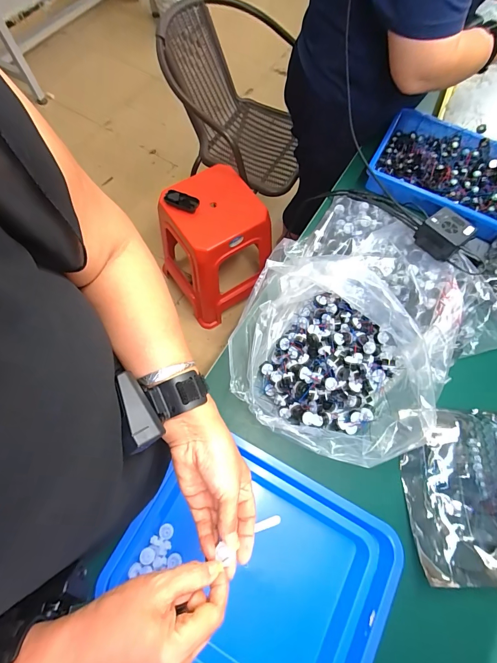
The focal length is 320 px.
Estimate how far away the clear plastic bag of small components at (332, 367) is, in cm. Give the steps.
Edge pixels: (342, 256), (342, 462)
Actual size ≈ 33.2 cm
Size in pixels = 462 − 256 = 206 px
Depth = focal length × actual size / size in pixels = 320 × 33.2 / 206 = 51.6 cm
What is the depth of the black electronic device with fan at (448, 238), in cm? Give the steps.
Edge pixels: (460, 216), (427, 253)
Actual size ≈ 9.4 cm
Size in pixels = √((460 − 427)² + (253 − 216)²) = 50 px
Depth = focal length × actual size / size in pixels = 320 × 9.4 / 50 = 60.2 cm
